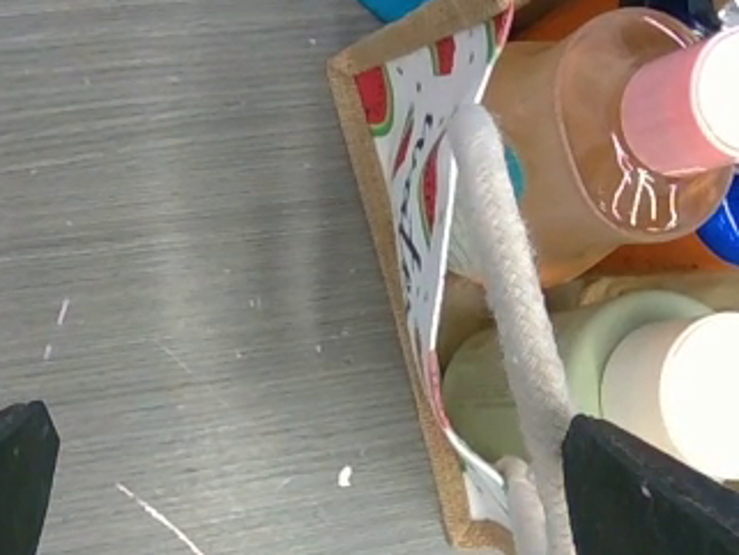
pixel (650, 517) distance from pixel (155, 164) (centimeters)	29.7
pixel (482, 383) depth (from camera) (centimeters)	34.4
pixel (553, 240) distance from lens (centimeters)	27.1
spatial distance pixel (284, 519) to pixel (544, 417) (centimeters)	24.6
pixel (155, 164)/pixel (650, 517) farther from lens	pixel (155, 164)
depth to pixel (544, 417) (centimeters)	15.9
